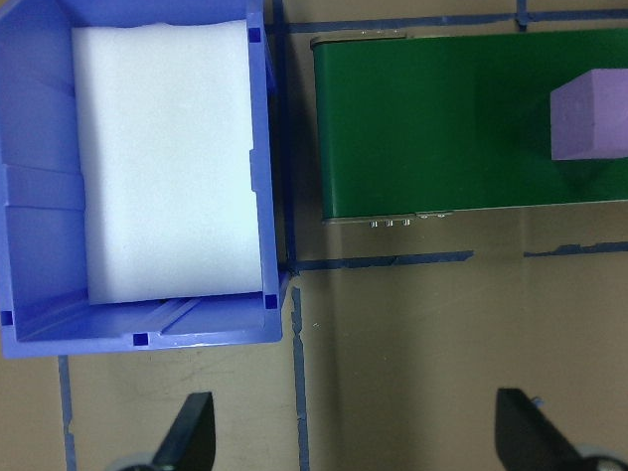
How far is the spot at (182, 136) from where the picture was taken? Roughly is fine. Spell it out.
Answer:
forty-three centimetres
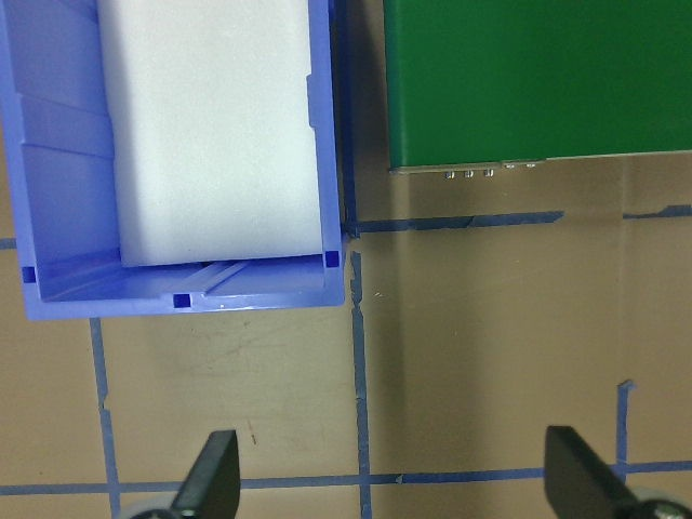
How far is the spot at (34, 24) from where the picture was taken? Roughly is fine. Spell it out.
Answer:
thirty-two centimetres
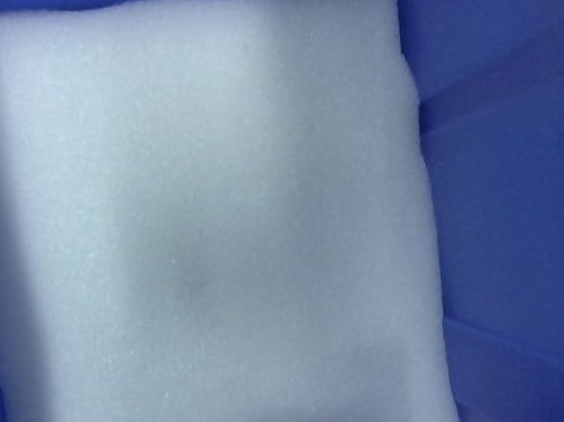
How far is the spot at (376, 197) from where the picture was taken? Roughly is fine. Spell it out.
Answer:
twenty-seven centimetres
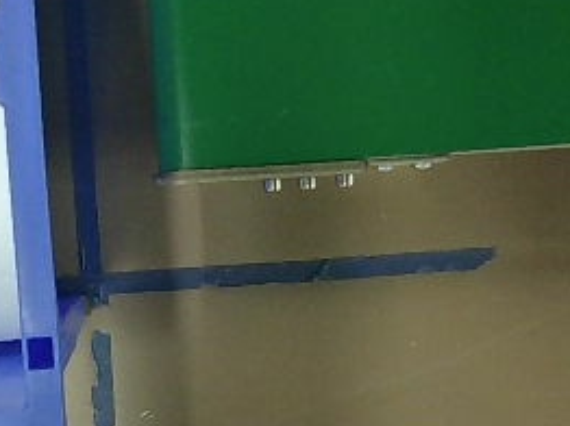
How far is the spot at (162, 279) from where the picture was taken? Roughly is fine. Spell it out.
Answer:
forty-six centimetres
